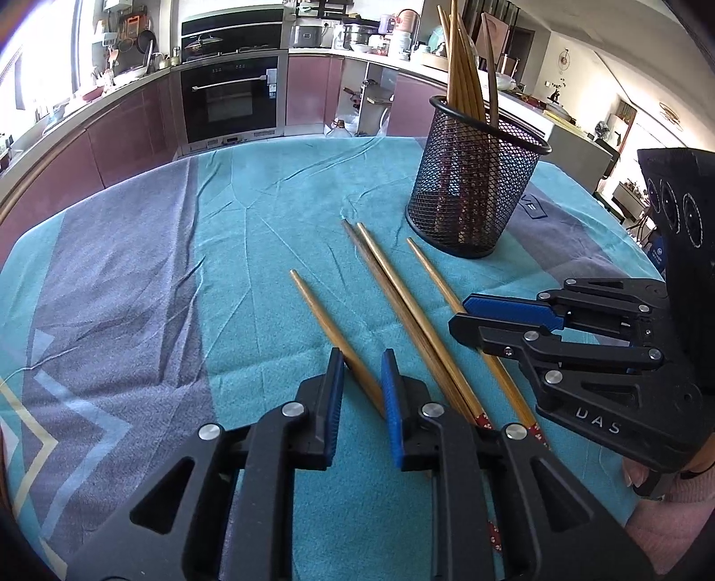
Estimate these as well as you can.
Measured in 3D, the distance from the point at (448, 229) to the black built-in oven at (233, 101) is 219.5 centimetres.
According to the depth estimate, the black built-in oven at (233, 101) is 155.7 centimetres from the camera.
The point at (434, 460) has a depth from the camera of 6.3 centimetres.
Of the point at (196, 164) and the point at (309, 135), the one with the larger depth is the point at (309, 135).
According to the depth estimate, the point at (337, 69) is 154.7 centimetres from the camera.
